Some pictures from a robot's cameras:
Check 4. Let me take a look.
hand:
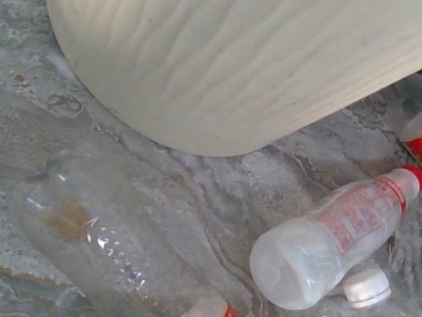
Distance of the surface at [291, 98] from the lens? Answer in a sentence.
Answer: Its depth is about 24.2 cm.
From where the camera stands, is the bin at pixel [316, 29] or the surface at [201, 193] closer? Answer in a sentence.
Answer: I'd say the bin at pixel [316, 29].
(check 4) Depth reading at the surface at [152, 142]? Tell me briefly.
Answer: Somewhere near 32.7 cm.
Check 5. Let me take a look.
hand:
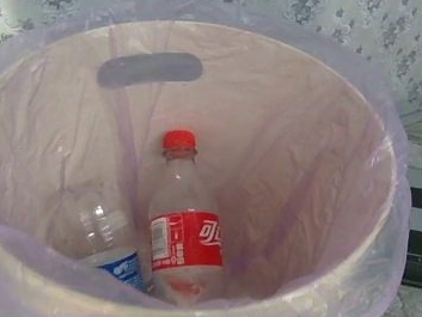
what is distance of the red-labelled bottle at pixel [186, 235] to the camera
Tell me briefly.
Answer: 38.5 cm, roughly.
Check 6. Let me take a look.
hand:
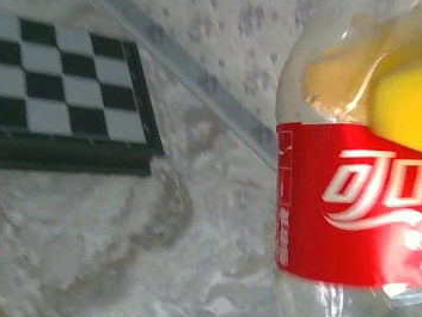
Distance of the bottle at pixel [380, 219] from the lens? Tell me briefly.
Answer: Depth: 13.0 cm.
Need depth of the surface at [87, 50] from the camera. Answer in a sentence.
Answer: That's 56.2 cm.
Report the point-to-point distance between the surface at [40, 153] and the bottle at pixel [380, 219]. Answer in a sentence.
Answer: I get 39.6 cm.
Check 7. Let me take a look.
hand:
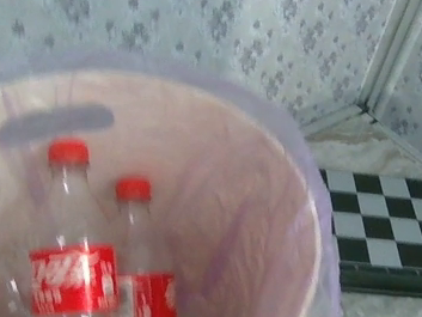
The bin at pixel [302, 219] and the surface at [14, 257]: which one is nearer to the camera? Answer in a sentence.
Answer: The bin at pixel [302, 219] is closer.
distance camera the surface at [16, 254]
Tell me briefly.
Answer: Approximately 41.1 cm.
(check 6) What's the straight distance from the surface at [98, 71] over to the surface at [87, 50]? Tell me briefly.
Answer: ~3.2 cm
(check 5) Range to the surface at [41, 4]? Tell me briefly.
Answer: Depth: 44.8 cm.
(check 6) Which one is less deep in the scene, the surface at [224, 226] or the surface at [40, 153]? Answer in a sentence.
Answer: Pretty sure it's the surface at [40, 153].
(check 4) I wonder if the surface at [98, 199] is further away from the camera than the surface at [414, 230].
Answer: no
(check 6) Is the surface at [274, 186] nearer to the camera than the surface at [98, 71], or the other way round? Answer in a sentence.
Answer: The surface at [98, 71] is nearer.
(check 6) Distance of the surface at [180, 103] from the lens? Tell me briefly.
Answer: Depth: 64.8 cm.
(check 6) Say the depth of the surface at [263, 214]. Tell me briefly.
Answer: Somewhere near 59.6 cm.
